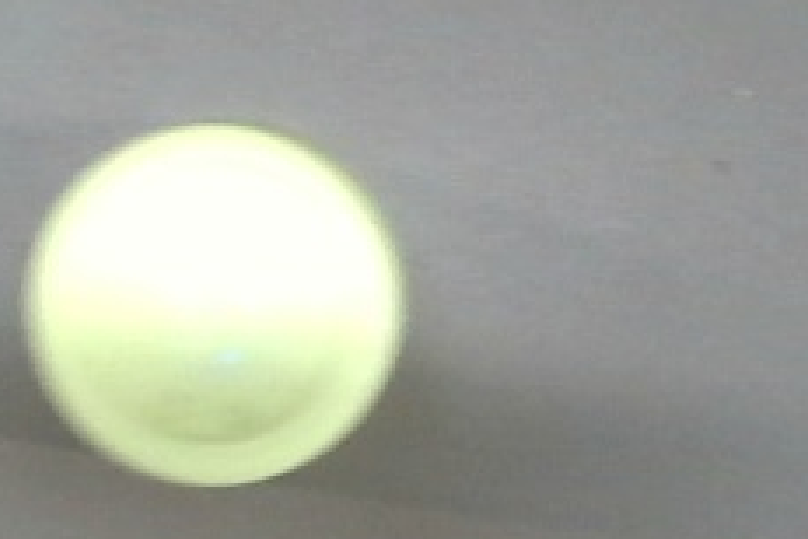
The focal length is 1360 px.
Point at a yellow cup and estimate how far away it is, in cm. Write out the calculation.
Pixel: (215, 309)
Edge pixels: (22, 304), (407, 304)
Apparent size = 407 - 22 = 385 px
Actual size ~ 6.0 cm
Distance from the camera = focal length * actual size / apparent size = 1360 * 6.0 / 385 = 21.2 cm
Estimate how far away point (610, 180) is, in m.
0.29
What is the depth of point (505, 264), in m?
0.29
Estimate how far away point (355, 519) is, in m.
0.29
